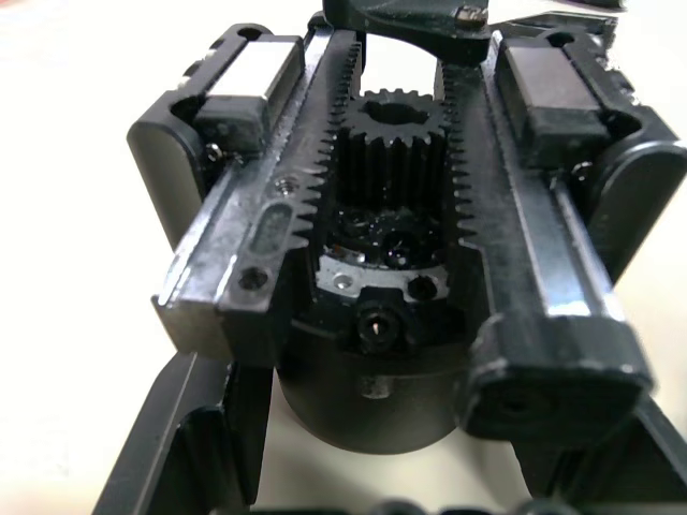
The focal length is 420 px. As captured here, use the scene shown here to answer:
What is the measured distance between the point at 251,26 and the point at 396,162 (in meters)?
0.033

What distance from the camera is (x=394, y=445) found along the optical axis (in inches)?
3.18

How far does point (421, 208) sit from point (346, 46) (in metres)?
0.032

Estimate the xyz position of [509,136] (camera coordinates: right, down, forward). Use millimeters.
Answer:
(22, -16, 57)

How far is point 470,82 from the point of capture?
64 mm

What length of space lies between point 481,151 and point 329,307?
0.029 meters

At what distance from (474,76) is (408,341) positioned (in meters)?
0.042

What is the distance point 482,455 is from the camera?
8.7cm

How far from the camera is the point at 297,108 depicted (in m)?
0.062

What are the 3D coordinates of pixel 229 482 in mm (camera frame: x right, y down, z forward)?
(-17, 35, 65)

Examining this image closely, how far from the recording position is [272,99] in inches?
2.24

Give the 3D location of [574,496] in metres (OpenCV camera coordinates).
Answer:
(0.037, 0.039, 0.066)

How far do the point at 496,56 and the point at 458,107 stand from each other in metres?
0.016

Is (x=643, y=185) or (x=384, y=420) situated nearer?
(x=643, y=185)

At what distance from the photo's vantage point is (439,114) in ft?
0.212

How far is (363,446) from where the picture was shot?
0.083 meters

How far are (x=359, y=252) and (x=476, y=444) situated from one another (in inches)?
2.07

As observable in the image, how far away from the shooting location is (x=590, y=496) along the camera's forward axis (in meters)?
0.064

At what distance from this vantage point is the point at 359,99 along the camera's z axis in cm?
6.8
